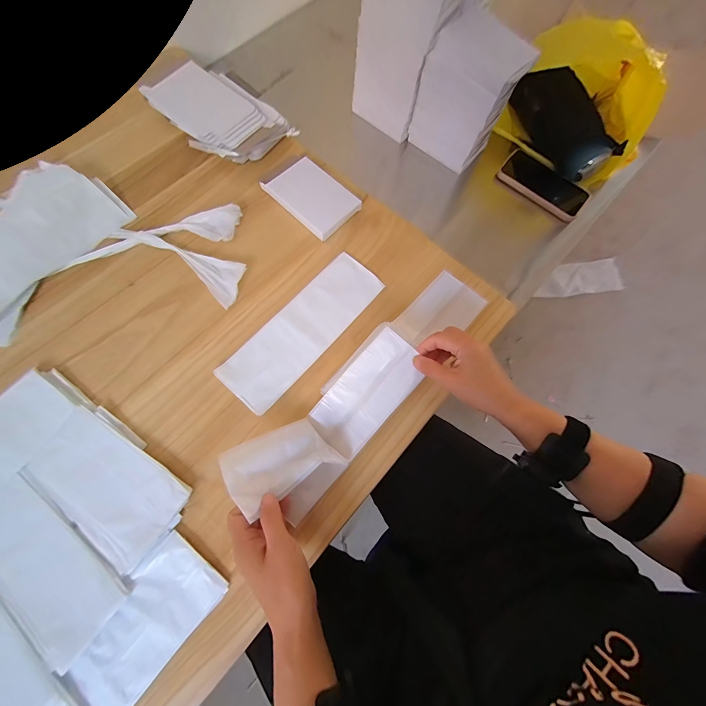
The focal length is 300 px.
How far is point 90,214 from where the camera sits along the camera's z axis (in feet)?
1.421

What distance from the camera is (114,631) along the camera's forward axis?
0.310 meters

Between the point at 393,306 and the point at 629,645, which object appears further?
the point at 393,306

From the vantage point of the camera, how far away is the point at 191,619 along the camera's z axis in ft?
1.029

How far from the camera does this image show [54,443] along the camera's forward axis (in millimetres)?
356

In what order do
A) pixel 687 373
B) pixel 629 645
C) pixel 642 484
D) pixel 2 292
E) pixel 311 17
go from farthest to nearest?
1. pixel 687 373
2. pixel 311 17
3. pixel 2 292
4. pixel 642 484
5. pixel 629 645

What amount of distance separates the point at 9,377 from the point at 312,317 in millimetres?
387

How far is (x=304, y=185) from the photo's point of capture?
460 millimetres

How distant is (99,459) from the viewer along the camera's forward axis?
35.0 centimetres

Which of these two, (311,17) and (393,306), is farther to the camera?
(311,17)

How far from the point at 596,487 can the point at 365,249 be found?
1.288 ft

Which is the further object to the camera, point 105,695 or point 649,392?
point 649,392

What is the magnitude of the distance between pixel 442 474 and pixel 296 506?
0.196 m

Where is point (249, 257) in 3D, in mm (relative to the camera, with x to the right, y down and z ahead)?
(-154, -142, 441)

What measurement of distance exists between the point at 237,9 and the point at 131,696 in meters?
1.170

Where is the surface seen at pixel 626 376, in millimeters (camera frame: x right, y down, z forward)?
(1019, 87, 1109)

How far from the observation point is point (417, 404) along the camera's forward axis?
1.267ft

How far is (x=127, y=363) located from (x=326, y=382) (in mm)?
266

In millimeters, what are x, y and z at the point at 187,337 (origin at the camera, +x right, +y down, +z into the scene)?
(-229, -21, 411)

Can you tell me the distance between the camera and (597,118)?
0.517m

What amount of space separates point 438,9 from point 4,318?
718mm

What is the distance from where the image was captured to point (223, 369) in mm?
380

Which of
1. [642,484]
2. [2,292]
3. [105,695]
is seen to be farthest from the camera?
[2,292]
